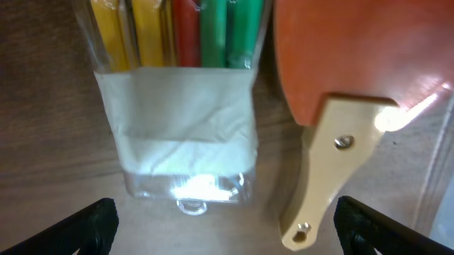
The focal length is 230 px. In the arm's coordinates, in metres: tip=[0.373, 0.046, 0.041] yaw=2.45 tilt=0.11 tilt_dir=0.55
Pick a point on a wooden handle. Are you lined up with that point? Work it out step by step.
Wooden handle: at (339, 142)
Going straight down, the gripper lands at: (227, 180)
Offset right in the picture ≈ 0.057 m
Offset up in the picture ≈ 0.010 m
Picture right, in the arm's axes = (cos(yaw), sin(yaw)) = (cos(2.45), sin(2.45)) = (-0.770, 0.638)
Picture up, in the arm's axes = (-sin(yaw), cos(yaw)) = (-0.638, -0.770)
Move = offset right * picture right + offset up * picture up = 0.057 * (-0.770, 0.638) + 0.010 * (-0.638, -0.770) = (-0.050, 0.029) m
Target = tip + move = (0.373, 0.046) + (-0.050, 0.029) = (0.323, 0.075) m
Distance to move = sqrt((-0.050)^2 + 0.029^2) = 0.058 m
Lined up (within 0.02 m)? 0.058 >= 0.02, so no
